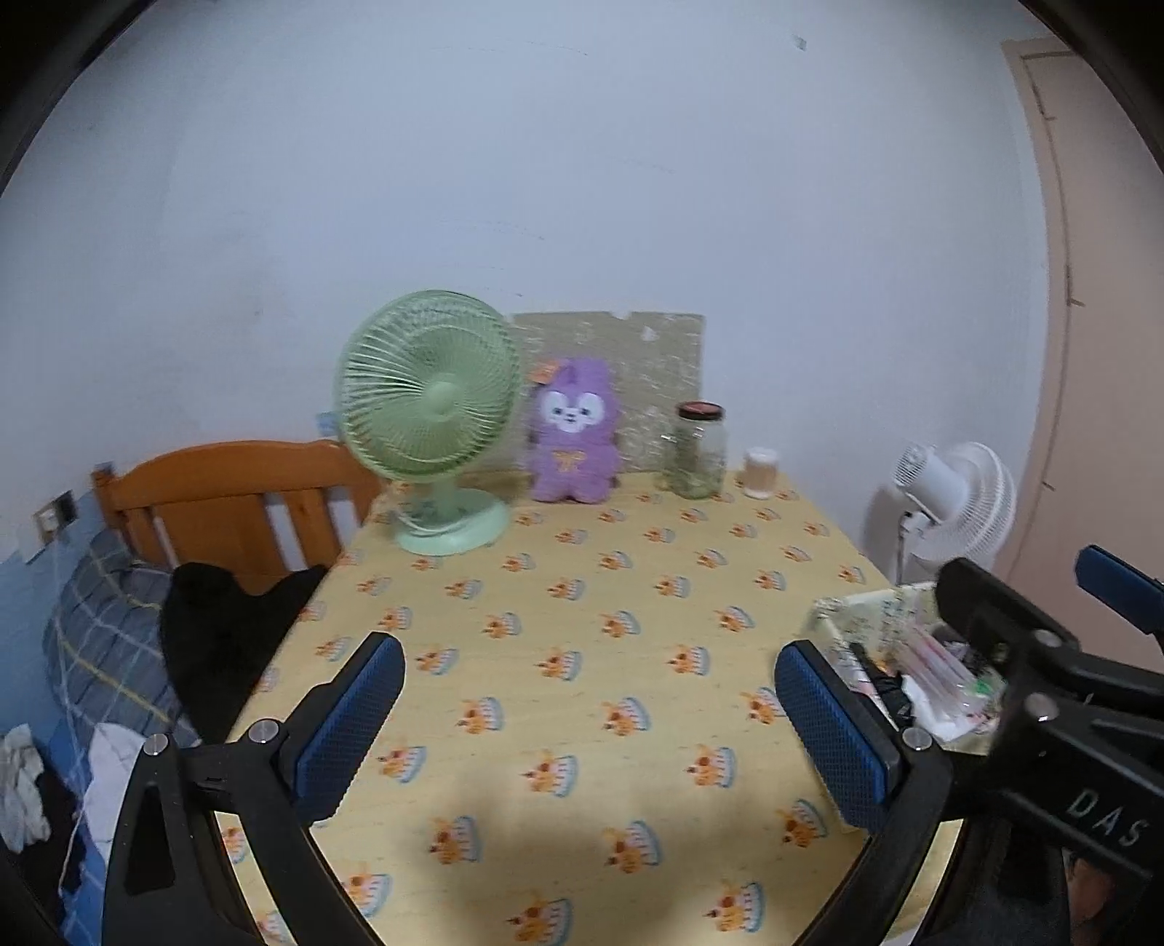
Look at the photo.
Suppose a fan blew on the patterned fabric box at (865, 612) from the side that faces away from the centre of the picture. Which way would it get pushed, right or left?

left

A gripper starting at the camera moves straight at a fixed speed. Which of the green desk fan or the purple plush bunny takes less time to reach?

the green desk fan

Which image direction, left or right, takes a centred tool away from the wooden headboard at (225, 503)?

right

